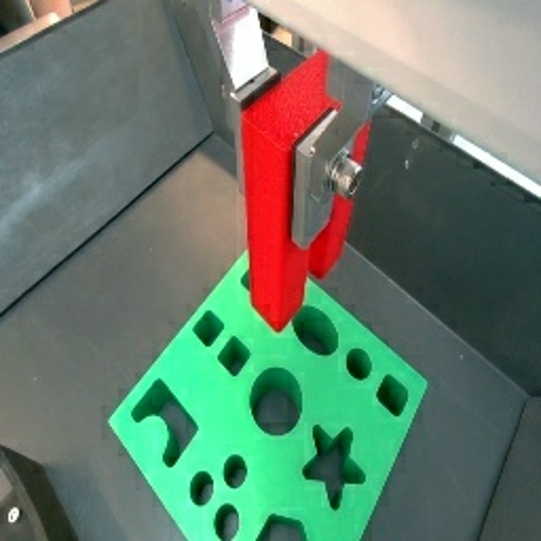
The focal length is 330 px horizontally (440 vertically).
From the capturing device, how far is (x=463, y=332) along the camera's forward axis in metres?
0.40

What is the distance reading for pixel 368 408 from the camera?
32.4 centimetres

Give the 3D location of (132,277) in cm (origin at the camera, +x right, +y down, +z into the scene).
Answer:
(-18.3, 0.8, 45.5)

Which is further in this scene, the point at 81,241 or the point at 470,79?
the point at 81,241

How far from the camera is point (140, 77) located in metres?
0.50

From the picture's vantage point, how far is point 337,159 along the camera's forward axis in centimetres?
11.0

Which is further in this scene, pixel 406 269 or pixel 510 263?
pixel 406 269

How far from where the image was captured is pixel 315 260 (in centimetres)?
19.7

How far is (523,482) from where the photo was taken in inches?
12.03

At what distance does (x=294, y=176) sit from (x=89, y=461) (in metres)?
0.35

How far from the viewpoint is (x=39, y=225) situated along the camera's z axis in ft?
1.46

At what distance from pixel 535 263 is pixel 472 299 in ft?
0.24

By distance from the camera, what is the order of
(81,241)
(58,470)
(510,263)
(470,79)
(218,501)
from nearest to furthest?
1. (470,79)
2. (218,501)
3. (510,263)
4. (58,470)
5. (81,241)

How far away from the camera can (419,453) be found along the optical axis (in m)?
0.35

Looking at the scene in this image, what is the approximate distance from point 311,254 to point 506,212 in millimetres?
224

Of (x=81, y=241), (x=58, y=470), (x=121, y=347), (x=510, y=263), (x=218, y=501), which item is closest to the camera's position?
(x=218, y=501)

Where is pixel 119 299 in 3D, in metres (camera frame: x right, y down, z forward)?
(-0.195, 0.029, 0.441)

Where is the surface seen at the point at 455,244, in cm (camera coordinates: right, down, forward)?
(20.7, -2.1, 35.4)

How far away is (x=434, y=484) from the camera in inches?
13.34

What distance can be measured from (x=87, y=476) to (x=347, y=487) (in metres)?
0.27

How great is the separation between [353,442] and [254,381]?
4.15 inches

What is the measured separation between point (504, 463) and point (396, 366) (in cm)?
14.1

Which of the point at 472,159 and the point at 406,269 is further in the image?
the point at 406,269
